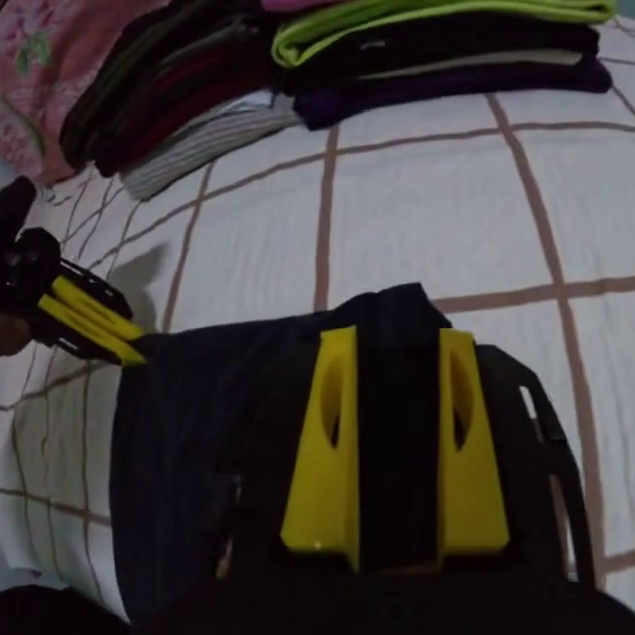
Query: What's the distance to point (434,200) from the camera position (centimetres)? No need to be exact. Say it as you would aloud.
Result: Thirty-one centimetres.
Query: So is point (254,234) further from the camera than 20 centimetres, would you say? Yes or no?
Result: Yes.
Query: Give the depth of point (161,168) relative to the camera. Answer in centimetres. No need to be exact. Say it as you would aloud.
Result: Fifty-three centimetres.
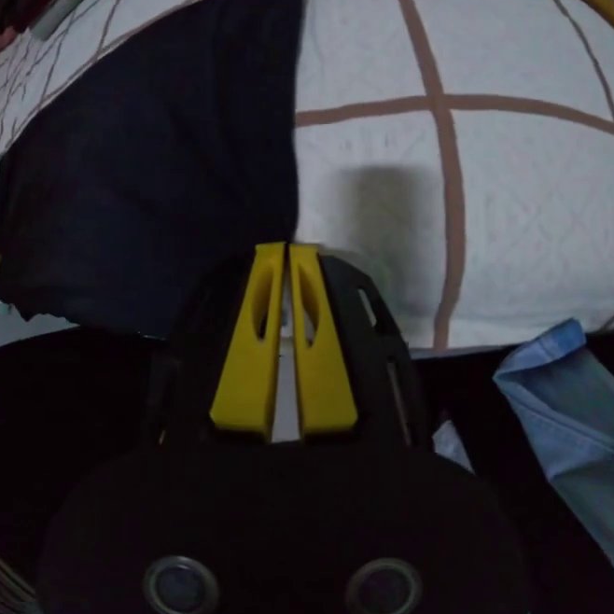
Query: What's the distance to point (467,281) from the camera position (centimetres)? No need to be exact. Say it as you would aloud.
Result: Nineteen centimetres.
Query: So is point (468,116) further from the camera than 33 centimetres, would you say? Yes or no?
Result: No.
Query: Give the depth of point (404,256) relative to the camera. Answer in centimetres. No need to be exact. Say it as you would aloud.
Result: Nineteen centimetres.
